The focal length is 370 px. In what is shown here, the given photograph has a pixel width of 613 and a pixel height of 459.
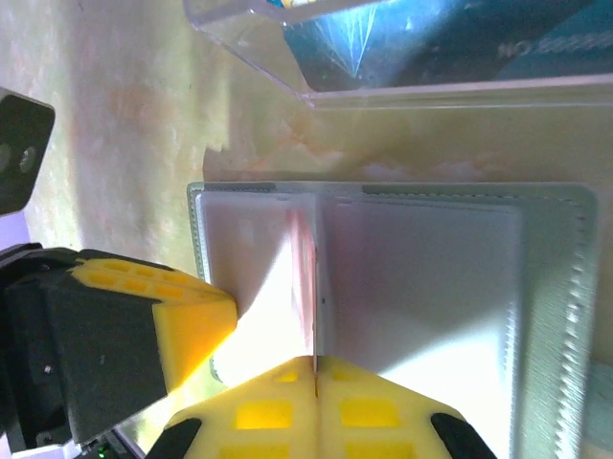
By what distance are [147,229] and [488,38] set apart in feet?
0.705

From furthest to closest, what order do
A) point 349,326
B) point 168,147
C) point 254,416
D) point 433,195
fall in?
point 168,147, point 349,326, point 433,195, point 254,416

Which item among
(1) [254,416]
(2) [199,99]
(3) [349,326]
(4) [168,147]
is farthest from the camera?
(4) [168,147]

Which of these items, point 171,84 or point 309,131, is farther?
point 171,84

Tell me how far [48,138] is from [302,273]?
0.113 metres

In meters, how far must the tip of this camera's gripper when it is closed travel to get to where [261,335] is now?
0.069

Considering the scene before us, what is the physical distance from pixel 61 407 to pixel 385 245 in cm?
12.7

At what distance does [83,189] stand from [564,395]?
333 millimetres

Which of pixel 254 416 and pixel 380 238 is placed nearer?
pixel 254 416

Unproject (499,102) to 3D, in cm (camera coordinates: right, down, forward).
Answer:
(4.5, -3.0, 8.8)

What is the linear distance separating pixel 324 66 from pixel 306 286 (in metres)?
0.072

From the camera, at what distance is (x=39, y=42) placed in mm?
306

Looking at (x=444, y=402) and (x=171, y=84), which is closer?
(x=444, y=402)

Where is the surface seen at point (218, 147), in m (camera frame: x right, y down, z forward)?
(-0.041, -0.037, 0.167)

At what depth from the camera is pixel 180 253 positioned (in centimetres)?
21.1

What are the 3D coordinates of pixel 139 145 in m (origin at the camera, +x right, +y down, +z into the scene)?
(-0.101, -0.050, 0.220)

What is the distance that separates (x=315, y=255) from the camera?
12.8 cm

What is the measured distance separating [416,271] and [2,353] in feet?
0.442

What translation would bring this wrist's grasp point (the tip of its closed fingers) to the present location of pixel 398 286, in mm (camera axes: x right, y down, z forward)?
(25, -20, 18)

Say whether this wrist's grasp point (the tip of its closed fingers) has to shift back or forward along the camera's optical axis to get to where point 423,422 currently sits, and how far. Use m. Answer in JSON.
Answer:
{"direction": "back", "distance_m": 0.032}

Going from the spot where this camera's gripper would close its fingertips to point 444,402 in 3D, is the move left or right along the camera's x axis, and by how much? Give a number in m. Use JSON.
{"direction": "right", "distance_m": 0.038}

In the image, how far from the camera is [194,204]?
176mm

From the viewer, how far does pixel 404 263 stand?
10.8cm

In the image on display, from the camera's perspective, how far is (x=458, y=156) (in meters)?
0.097

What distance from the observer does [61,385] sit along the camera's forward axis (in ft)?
0.410

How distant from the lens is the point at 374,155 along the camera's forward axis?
0.114 m

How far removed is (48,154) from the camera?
0.353m
